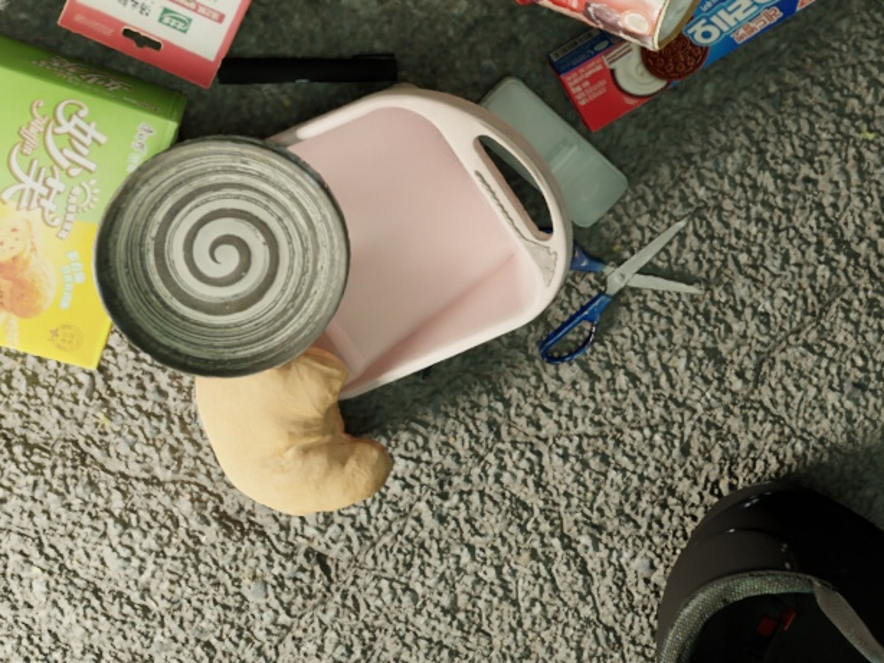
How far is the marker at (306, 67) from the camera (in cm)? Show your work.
Edges: (217, 70), (398, 68)
Real size parallel to the image plane ≈ 13.4 cm
Size in the image = √((398 - 217)² + (70 - 68)²) = 181 px
Focal length ≈ 1320 px
Depth = focal length × real size / size in the image = 1320 × 13.4 / 181 = 97.7 cm
